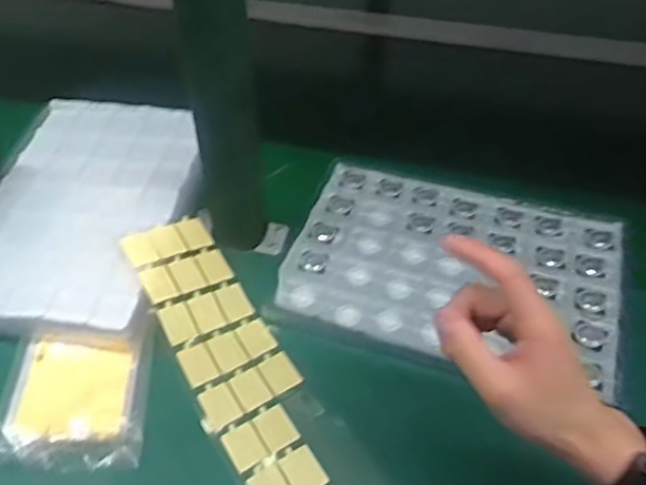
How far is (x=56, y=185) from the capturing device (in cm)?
67.4

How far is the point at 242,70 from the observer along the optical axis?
20.30 inches

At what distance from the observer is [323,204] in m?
0.685

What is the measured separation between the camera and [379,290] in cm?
61.1

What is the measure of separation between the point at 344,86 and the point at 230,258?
4.555ft

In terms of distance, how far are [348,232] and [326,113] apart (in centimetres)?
147.1

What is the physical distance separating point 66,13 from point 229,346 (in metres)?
0.969

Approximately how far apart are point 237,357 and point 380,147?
1.561m

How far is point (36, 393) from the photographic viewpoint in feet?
1.718

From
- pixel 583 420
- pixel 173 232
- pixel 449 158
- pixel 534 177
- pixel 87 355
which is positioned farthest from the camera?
pixel 449 158

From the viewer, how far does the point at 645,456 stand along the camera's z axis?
1.261 feet

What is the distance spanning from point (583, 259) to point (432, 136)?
1301 millimetres

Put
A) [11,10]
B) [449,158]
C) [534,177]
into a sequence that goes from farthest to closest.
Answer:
[449,158] → [534,177] → [11,10]

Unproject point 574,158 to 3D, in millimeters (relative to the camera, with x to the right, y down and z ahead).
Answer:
(615, -205, 1589)

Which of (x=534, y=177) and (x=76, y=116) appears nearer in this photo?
(x=76, y=116)

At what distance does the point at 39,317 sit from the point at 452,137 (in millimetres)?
1472

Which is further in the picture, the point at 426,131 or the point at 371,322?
the point at 426,131

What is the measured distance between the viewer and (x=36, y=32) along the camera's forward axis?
1.266m

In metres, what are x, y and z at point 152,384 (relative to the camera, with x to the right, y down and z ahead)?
(-0.146, 0.121, 0.538)

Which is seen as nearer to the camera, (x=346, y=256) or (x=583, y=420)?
(x=583, y=420)

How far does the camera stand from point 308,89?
2016 mm

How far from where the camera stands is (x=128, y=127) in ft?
2.421

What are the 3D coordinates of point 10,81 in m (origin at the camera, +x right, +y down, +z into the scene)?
(-0.667, -0.343, 1.326)
